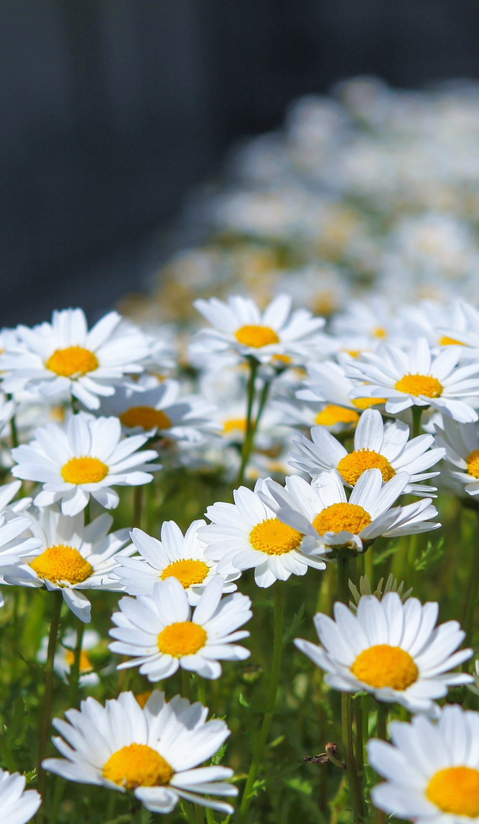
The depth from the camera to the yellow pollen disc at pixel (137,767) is 21.0 cm.
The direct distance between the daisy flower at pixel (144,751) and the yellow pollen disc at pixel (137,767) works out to 0.4 cm.
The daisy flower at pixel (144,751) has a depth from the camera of 21.4 cm.
